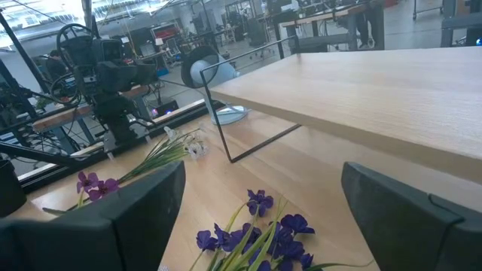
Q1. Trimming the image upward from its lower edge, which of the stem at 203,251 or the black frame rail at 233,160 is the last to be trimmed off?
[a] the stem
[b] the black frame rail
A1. b

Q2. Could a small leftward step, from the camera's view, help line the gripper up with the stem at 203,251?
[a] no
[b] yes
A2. b

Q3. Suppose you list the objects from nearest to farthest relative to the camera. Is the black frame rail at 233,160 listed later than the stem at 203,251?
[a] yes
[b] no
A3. a

